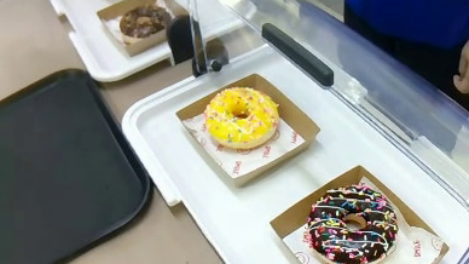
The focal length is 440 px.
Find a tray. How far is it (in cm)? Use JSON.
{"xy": [50, 177], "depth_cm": 54.1}
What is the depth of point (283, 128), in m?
0.57
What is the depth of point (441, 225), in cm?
46.2
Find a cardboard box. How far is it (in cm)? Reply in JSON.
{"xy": [291, 114], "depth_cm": 56.4}
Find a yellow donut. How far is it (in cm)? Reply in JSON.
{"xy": [243, 116], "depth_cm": 55.9}
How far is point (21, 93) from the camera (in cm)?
65.2
